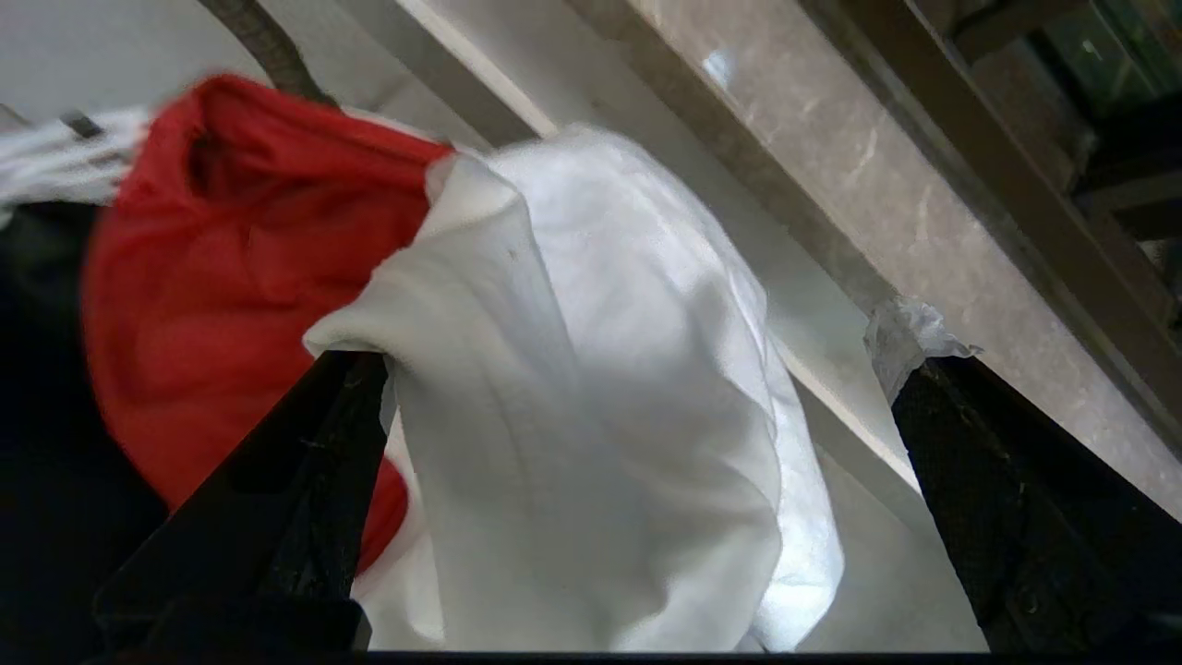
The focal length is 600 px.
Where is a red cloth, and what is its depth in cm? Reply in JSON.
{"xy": [232, 278], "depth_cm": 18.6}
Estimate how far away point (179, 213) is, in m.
0.189
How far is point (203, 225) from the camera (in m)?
0.190
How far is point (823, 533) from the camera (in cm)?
22.8
